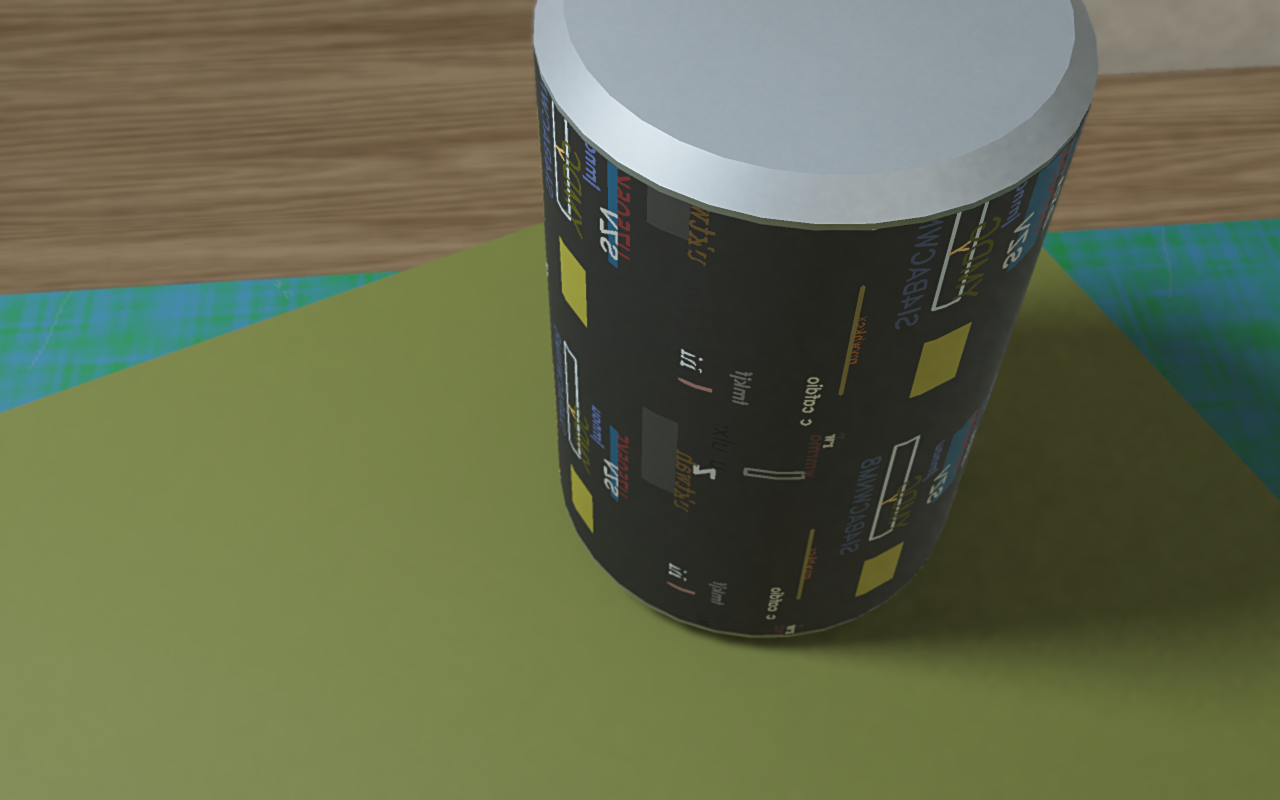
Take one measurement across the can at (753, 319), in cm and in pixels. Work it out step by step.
True span ≈ 6.9 cm
Edge pixels: (550, 319), (1016, 319)
Span in the image = 1016 - 550 = 466 px
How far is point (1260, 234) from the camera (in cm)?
31.0
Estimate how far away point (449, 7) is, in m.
1.538
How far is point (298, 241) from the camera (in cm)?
132.0
